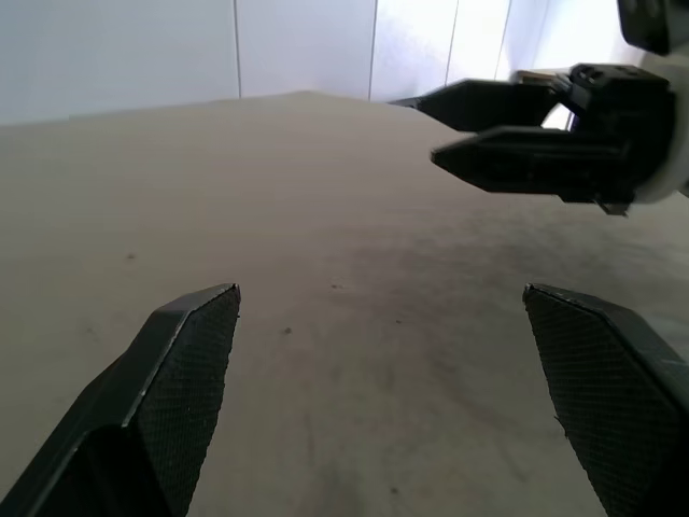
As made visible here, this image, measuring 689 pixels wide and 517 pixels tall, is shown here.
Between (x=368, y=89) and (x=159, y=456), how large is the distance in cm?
96.2

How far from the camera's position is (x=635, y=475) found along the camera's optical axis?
0.212 ft

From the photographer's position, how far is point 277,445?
0.473 ft

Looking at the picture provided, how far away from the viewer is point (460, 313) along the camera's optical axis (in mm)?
216

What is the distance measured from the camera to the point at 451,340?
196mm

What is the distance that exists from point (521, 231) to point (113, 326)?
26.6 cm

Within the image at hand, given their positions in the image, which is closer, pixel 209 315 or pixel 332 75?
pixel 209 315

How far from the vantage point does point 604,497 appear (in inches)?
2.83

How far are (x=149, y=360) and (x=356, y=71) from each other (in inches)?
36.48

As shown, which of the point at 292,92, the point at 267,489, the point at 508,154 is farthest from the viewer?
the point at 292,92

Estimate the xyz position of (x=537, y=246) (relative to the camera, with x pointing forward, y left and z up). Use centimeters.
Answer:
(28.7, -13.3, 1.0)

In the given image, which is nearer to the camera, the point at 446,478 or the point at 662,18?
the point at 446,478

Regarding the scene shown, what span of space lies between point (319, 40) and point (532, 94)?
70.5cm

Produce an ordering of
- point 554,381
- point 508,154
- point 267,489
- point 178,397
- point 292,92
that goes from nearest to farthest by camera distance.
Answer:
point 178,397 < point 554,381 < point 267,489 < point 508,154 < point 292,92

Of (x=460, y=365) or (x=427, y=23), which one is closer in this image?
(x=460, y=365)

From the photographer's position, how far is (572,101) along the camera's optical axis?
18.8 cm

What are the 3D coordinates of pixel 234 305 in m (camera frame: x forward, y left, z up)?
(0.103, 0.027, -0.011)

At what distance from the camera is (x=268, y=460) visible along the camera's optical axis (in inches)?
5.51

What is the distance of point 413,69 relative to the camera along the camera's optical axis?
39.58 inches

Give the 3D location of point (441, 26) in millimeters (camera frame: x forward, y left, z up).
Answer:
(998, -235, 564)

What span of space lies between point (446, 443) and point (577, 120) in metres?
0.145

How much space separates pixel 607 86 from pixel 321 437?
0.175 metres

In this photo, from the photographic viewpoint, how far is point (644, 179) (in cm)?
17.7
